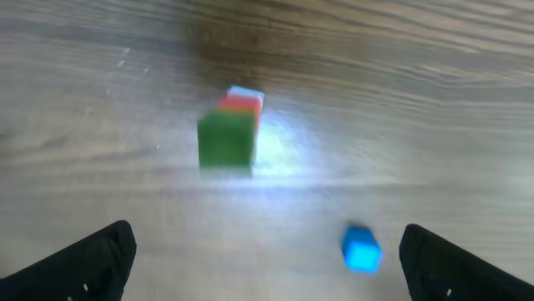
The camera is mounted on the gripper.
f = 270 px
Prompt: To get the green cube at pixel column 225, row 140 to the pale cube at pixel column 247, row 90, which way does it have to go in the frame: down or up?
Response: Up

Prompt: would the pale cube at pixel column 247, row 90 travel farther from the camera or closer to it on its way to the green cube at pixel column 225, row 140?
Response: Closer

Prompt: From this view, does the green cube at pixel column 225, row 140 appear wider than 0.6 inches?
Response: Yes

